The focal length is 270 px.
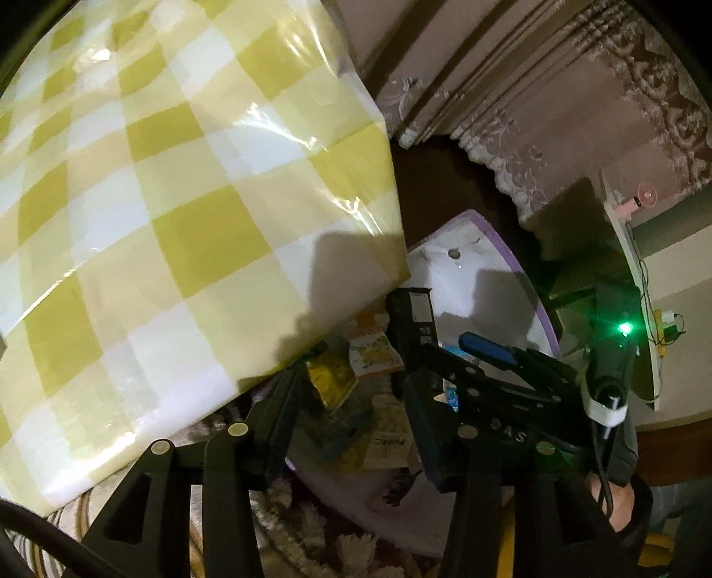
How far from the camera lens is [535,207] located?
3.836ft

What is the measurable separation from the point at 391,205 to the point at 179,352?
0.536 ft

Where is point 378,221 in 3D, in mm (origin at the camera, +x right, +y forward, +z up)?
(19, 184, 59)

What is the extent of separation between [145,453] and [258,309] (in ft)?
0.322

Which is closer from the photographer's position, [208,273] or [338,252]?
[208,273]

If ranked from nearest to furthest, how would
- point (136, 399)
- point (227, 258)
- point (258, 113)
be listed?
point (136, 399), point (227, 258), point (258, 113)

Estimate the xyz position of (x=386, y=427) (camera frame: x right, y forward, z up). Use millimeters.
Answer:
(38, 269, -127)

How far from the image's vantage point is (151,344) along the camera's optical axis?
0.383 ft

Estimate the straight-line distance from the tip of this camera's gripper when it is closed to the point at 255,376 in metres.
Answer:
0.051

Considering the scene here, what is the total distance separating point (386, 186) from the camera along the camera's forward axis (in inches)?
7.16

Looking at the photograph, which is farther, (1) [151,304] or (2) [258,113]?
(2) [258,113]

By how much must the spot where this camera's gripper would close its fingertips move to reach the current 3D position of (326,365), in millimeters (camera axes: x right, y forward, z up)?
(-23, 128, -21)

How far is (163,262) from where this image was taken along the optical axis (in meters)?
0.128

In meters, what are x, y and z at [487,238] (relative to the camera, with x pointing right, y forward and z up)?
(0.169, 0.305, 0.084)

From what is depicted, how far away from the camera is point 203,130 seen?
0.510 ft

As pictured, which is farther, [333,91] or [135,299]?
[333,91]

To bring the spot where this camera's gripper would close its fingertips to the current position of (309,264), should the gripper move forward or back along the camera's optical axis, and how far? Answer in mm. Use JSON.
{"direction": "forward", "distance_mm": 33}

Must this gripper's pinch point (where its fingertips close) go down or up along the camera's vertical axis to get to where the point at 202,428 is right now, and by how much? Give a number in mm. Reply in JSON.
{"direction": "down", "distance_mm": 35}

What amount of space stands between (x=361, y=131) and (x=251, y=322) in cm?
15.5

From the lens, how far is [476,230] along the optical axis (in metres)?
0.306

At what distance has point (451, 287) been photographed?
15.19 inches

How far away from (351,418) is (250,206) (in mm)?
217

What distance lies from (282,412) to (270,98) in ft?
0.686

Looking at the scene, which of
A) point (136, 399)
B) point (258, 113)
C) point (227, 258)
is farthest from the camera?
point (258, 113)

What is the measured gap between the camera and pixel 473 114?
42.30 inches

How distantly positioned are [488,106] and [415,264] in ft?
4.227

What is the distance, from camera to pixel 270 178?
0.167m
